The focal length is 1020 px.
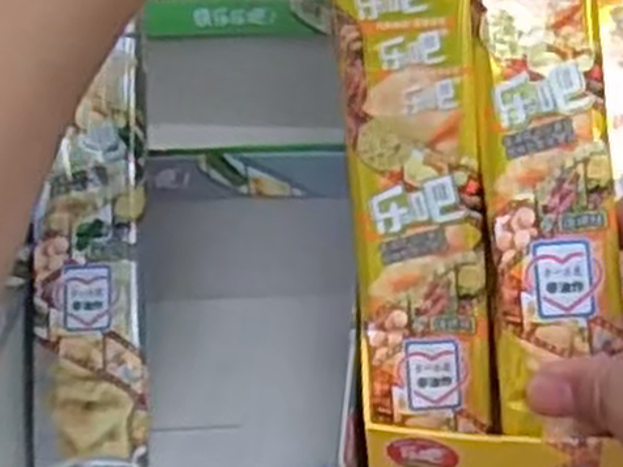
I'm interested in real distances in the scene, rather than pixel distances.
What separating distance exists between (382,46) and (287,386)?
0.174 metres

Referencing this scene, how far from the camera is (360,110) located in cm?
31.2

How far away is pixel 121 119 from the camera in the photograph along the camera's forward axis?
1.305ft

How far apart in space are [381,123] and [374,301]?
59mm

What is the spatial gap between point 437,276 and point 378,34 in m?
0.080

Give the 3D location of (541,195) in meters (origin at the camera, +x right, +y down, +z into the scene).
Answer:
(0.071, -0.012, 0.309)

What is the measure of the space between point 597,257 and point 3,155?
0.576 feet

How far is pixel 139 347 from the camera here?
395 millimetres

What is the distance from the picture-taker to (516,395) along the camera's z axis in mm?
319

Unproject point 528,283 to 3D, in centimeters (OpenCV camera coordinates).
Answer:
(6.7, 1.5, 31.3)

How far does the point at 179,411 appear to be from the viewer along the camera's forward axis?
42.5 cm

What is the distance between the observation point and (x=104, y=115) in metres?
0.395

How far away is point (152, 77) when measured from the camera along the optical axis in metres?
0.541

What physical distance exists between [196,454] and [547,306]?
0.527 feet

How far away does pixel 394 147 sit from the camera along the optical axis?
1.034ft

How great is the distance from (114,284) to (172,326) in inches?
2.94

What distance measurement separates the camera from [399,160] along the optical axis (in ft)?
1.038

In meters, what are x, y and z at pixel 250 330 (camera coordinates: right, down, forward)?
(-0.026, 0.041, 0.454)
